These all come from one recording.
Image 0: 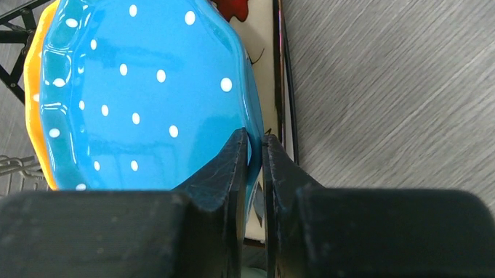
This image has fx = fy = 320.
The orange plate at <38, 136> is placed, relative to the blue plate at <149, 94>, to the left in this shot.
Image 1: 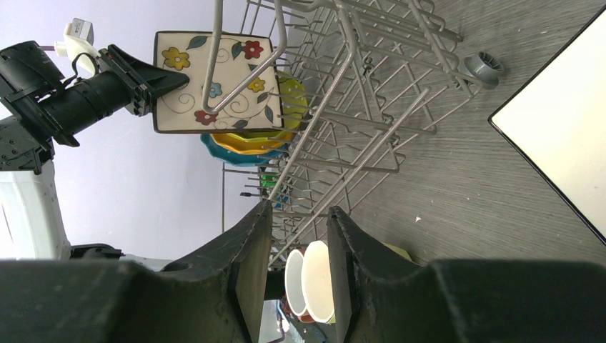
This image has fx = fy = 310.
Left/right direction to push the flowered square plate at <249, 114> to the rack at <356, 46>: right.
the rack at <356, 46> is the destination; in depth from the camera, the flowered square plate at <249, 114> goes closer
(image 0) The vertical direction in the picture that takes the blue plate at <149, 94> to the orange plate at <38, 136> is down.
